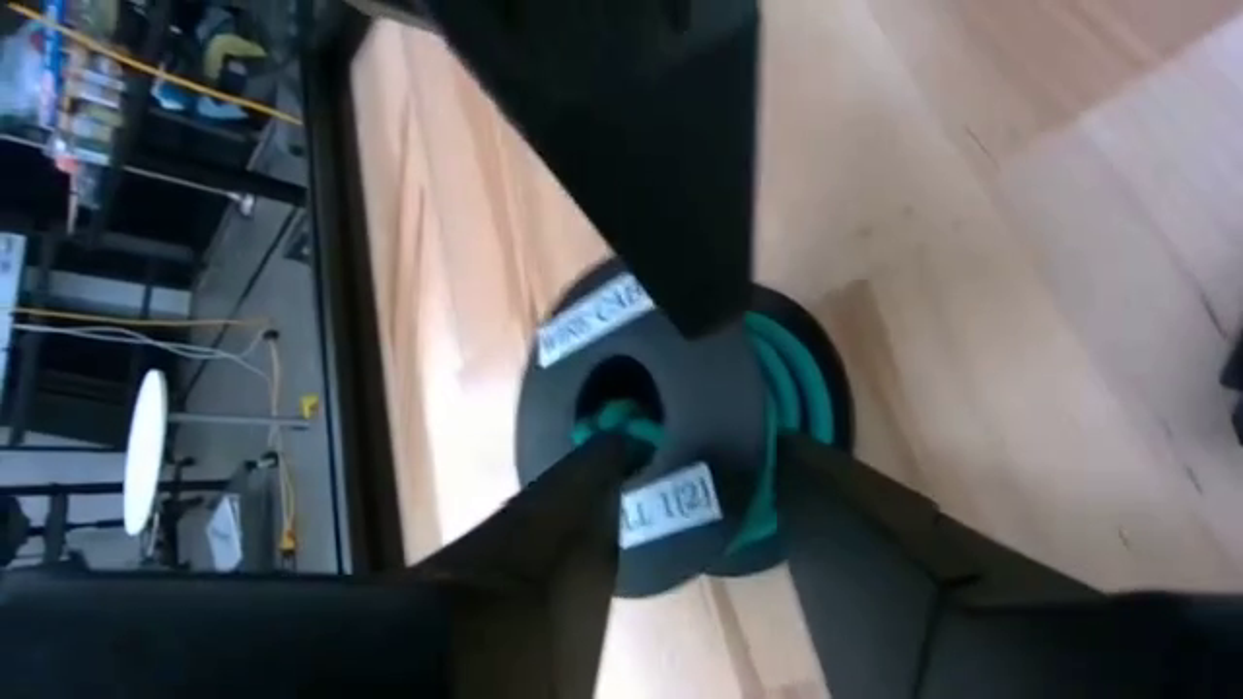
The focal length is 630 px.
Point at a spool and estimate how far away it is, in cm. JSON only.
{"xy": [614, 360], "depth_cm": 12.2}
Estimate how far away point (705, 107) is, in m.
0.072
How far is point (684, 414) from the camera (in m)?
0.109
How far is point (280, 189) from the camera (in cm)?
251.4
